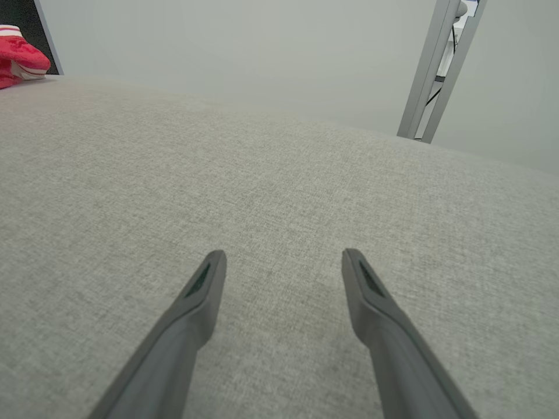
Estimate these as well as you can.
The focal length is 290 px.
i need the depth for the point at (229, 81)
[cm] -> I'd say 64 cm.
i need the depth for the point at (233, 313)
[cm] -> I'd say 11 cm.
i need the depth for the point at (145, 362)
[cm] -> I'd say 6 cm.
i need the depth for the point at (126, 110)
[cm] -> I'd say 28 cm.
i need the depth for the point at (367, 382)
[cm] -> I'd say 9 cm.
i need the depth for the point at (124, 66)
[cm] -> I'd say 74 cm.
